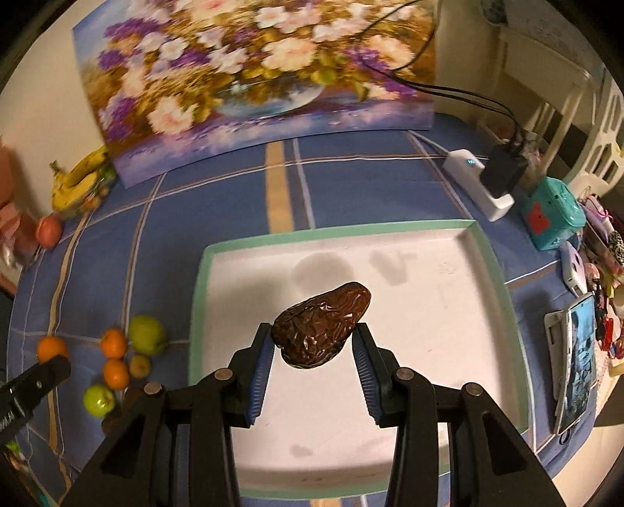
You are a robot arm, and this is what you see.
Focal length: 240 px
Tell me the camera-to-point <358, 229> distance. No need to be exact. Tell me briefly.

Approximately 218 mm.

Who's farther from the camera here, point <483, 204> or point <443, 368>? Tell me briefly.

point <483, 204>

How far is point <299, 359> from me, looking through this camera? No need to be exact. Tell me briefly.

Close to 99 mm.

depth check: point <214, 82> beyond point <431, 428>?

yes

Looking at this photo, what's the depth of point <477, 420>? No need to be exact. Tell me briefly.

Looks like 47 mm.

